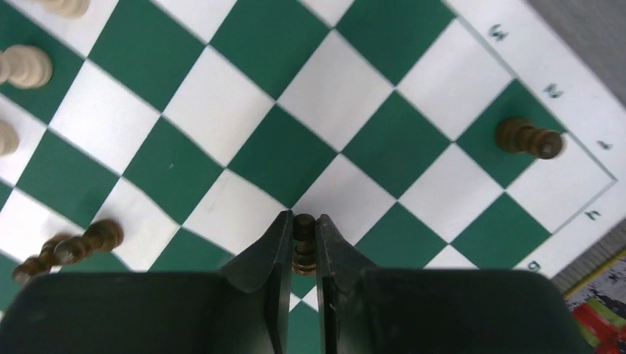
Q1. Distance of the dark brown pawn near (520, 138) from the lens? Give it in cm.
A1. 13.4 cm.

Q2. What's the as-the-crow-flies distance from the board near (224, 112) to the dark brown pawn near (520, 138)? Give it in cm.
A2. 12.8 cm.

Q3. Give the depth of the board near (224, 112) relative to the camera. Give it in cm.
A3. 14.2 cm.

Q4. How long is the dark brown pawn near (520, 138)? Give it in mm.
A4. 27 mm.

